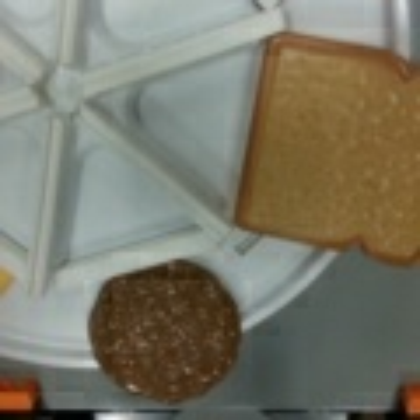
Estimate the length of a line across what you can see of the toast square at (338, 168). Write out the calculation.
True size ≈ 8.0 cm
Edges: (324, 248), (361, 48)
Size in the image = √((361 - 324)² + (248 - 48)²) = 203 px
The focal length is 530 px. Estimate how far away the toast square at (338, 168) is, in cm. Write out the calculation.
Distance from the camera = focal length × true size / size in the image = 530 × 8.0 / 203 = 20.9 cm
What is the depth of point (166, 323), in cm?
25.4
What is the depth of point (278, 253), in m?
0.250
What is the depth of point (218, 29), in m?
0.196
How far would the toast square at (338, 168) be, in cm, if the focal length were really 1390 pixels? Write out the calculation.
Distance from the camera = focal length × true size / size in the image = 1390 × 8.0 / 203 = 54.8 cm
